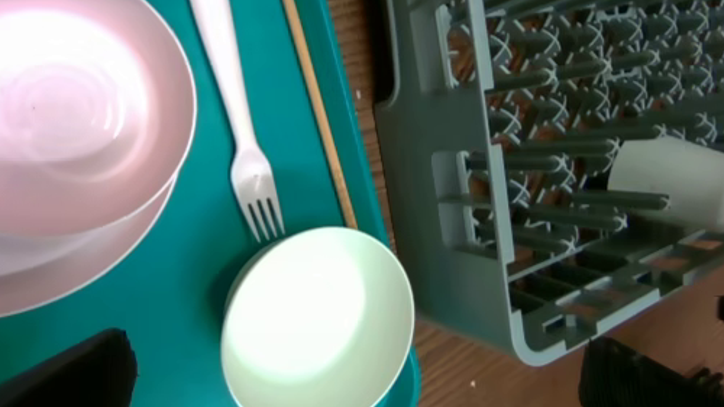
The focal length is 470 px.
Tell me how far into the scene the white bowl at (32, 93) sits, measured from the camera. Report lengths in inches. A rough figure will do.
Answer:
9
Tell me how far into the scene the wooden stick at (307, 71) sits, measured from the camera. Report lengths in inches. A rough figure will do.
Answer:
12
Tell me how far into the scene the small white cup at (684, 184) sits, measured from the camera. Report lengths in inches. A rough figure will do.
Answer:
14
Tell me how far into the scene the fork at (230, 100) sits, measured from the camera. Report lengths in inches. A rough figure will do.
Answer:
11
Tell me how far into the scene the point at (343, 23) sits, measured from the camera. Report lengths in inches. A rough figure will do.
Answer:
12
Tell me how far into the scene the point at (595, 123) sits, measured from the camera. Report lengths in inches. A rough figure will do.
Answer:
16
